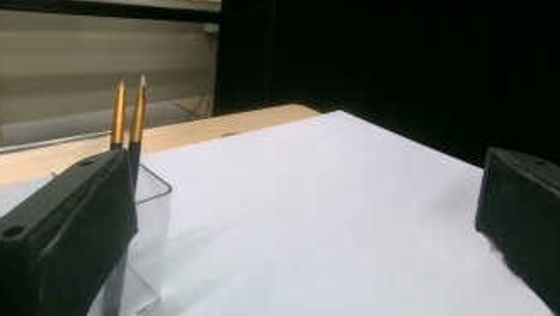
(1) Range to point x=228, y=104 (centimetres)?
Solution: 156 centimeters, roughly.
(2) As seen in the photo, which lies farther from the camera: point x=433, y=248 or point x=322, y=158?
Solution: Point x=322, y=158.
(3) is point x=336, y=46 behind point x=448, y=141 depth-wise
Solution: Yep.
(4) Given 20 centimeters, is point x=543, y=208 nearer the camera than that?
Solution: Yep.
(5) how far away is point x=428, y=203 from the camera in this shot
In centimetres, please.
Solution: About 45 centimeters from the camera.
